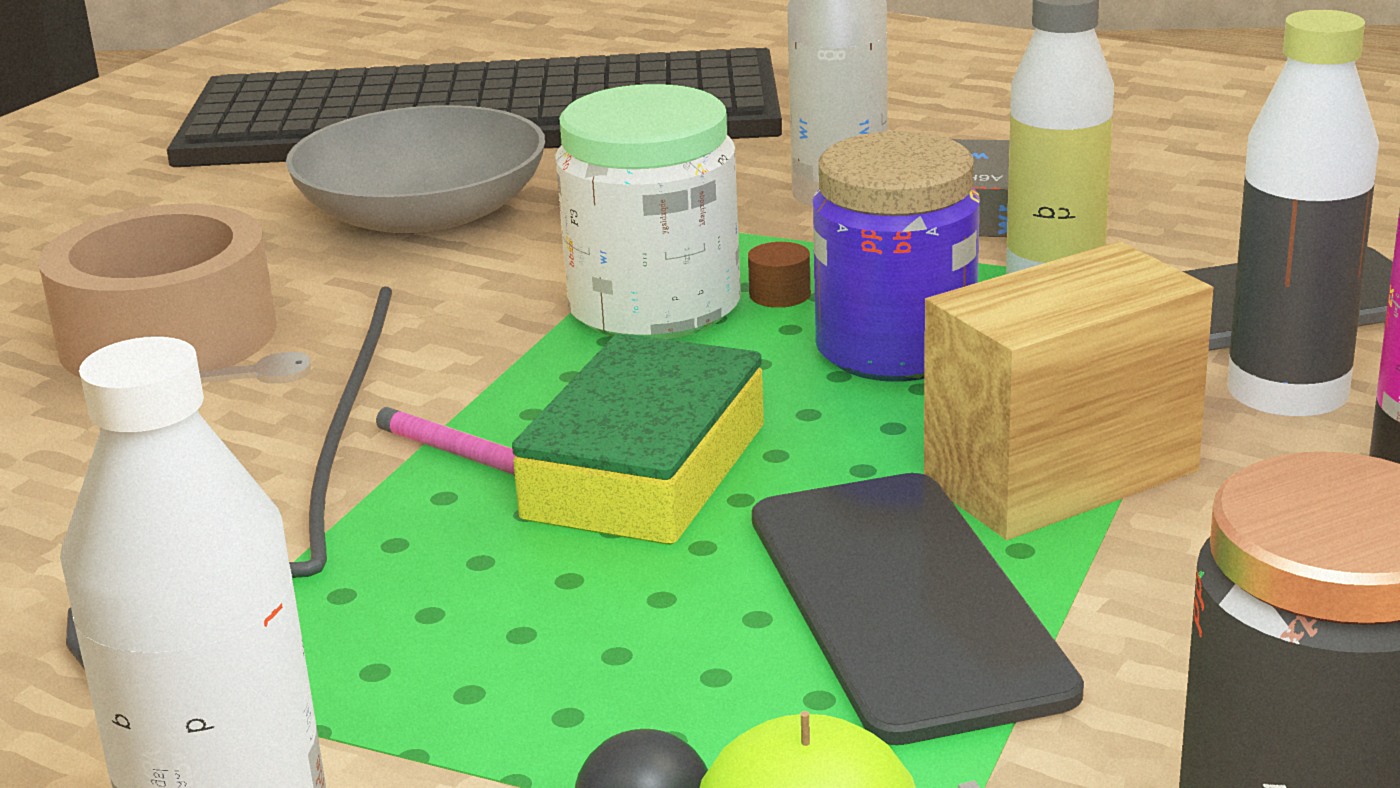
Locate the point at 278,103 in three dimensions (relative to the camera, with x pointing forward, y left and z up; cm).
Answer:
(121.3, 25.5, 17.6)

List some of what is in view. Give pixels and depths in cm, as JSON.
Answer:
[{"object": "jar", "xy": [889, 246], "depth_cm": 85.0}, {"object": "bottle", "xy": [1059, 138], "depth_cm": 92.5}]

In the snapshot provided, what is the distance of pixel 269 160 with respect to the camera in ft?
3.83

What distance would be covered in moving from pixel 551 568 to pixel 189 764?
228 mm

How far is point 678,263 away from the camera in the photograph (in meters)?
0.91

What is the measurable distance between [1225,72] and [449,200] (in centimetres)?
51.0

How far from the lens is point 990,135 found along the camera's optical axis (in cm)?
115.7

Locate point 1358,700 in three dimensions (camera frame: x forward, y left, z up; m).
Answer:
(0.501, -0.165, -0.077)

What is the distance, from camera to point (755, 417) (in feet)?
2.76

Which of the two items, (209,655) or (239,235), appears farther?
(239,235)

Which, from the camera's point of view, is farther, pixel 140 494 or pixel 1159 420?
pixel 1159 420

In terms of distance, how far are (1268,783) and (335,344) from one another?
54.8 cm

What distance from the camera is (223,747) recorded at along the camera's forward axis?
1.817 feet

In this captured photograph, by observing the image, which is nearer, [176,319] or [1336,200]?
[1336,200]

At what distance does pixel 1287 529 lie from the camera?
50.9 cm

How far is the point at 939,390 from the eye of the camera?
0.78 m

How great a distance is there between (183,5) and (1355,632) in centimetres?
316.6

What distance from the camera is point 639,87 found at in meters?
0.95
